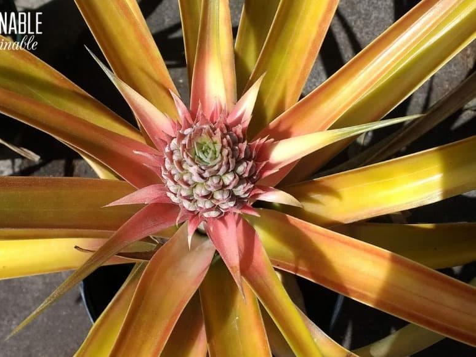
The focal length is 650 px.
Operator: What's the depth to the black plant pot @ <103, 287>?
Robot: Roughly 72.6 centimeters.
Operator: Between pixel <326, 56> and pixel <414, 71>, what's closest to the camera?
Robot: Pixel <414, 71>.
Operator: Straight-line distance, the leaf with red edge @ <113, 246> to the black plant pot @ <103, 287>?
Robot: Roughly 26.5 centimeters.
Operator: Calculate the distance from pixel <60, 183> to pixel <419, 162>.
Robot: Roughly 28.7 centimeters.
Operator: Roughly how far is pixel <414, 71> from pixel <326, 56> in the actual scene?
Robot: Roughly 39.3 centimeters.
